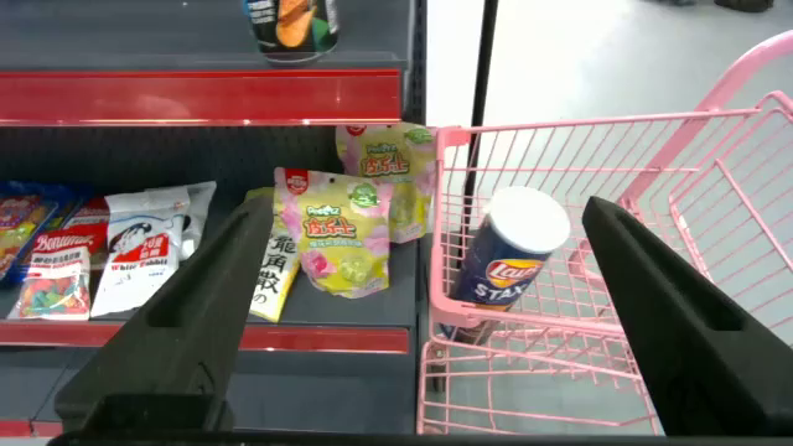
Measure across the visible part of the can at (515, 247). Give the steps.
Physical span ≈ 12.7 cm
Edge pixels: (488, 309), (540, 192)
Span in pixels = √((540 − 488)² + (309 − 192)²) = 128 px
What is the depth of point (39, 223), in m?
0.754
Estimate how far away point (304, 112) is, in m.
0.318
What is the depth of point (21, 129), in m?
0.748
